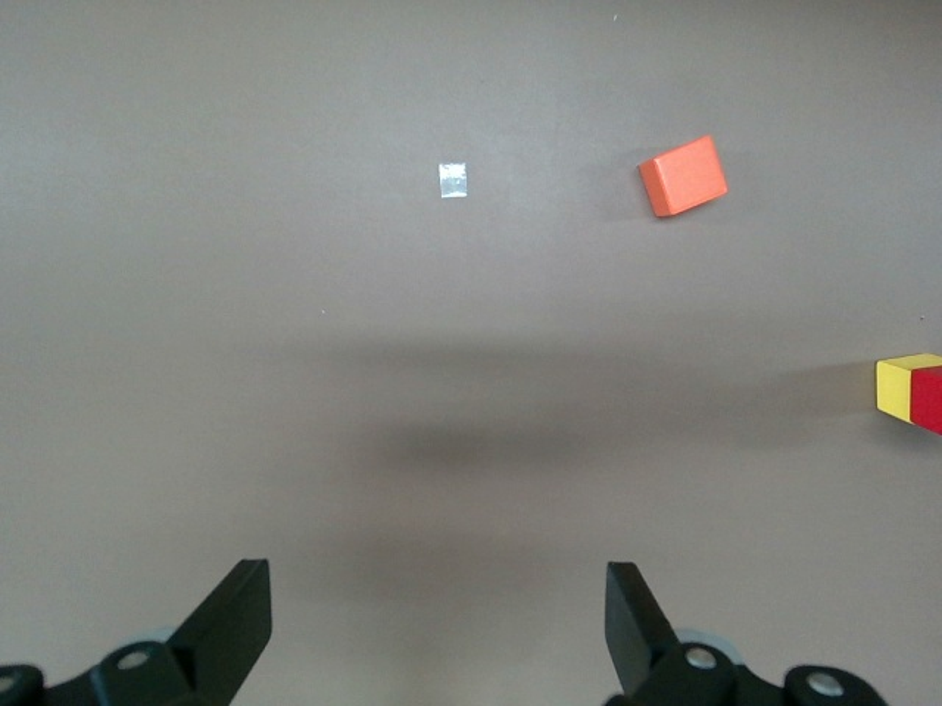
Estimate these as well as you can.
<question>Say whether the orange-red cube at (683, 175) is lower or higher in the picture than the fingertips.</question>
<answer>Higher</answer>
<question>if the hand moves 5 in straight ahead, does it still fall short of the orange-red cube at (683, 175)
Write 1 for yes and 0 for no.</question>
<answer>1</answer>
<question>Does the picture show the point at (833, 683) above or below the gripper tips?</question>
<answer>Below</answer>
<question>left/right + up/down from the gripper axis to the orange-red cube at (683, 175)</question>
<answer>Right: 18.1 cm / up: 18.6 cm</answer>
